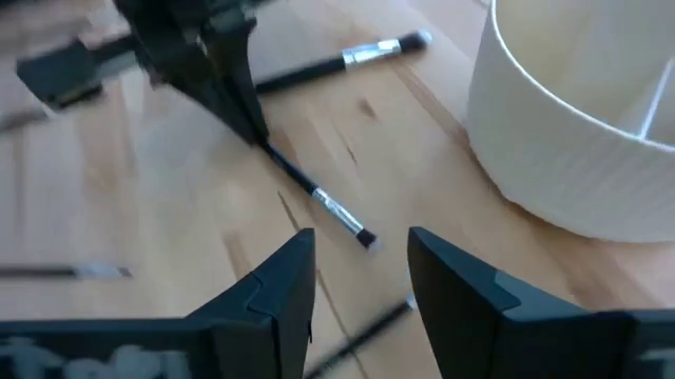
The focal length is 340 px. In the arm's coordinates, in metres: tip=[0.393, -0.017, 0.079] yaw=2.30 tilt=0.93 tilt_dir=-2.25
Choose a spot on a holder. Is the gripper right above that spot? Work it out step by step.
Holder: pixel (571, 137)
Where the gripper would land: (390, 307)
Gap right in the picture ≈ 0.077 m
Gap up in the picture ≈ 0.043 m
Picture right, in the arm's axes = (cos(yaw), sin(yaw)) = (cos(2.30), sin(2.30)) = (-0.666, 0.746)
Picture up, in the arm's axes = (-sin(yaw), cos(yaw)) = (-0.746, -0.666)
Move = gap right × picture right + gap up × picture up = 0.077 × (-0.666, 0.746) + 0.043 × (-0.746, -0.666) = (-0.083, 0.029) m
Goal = tip + move = (0.393, -0.017) + (-0.083, 0.029) = (0.310, 0.012) m
Length of the move = √((-0.083)² + 0.029²) = 0.088 m
Lined up (within 0.02 m)? 0.088 ≥ 0.02, so no
